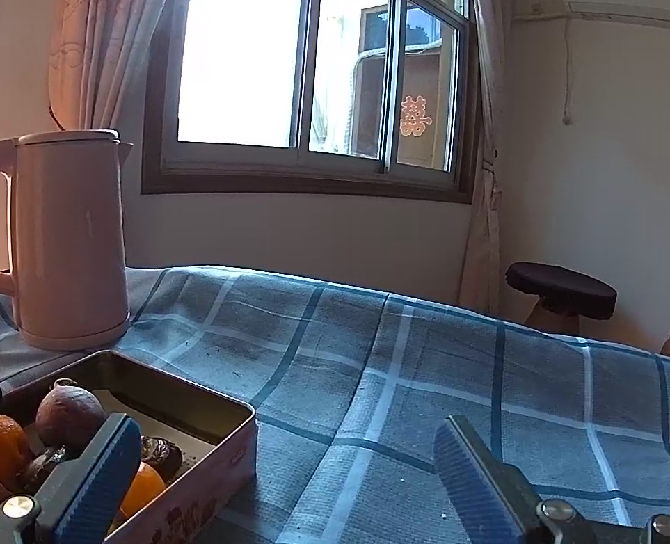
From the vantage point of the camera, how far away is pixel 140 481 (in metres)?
0.191

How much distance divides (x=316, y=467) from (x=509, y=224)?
2516mm

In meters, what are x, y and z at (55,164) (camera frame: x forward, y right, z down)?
(0.345, -0.269, -0.112)

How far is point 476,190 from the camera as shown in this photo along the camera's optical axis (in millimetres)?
2363

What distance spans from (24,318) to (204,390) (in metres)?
0.269

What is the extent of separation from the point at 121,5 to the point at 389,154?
1336mm

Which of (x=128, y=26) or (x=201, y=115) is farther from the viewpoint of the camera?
(x=201, y=115)

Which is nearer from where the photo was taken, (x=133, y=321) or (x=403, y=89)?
(x=133, y=321)

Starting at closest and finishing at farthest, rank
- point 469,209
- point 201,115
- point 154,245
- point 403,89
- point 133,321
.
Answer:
point 133,321 → point 154,245 → point 201,115 → point 403,89 → point 469,209

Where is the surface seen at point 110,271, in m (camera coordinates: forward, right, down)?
(0.415, -0.240, -0.003)

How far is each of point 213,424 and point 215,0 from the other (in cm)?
140.1

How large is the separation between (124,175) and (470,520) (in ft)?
3.940

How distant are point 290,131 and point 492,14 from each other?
143.1 cm

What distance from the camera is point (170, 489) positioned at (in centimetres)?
17.5

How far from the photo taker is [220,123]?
4.397ft

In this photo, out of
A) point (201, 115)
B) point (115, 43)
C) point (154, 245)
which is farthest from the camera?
point (201, 115)

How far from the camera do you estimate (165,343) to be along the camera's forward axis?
1.360 feet

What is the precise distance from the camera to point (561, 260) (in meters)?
2.290

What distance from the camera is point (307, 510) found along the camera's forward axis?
0.758 feet

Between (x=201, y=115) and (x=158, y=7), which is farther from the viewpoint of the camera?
(x=201, y=115)

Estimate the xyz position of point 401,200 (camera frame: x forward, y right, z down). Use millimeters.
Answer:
(1951, 309, -330)

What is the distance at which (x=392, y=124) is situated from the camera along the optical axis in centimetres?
186.6

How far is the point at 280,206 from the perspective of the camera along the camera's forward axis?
58.28 inches
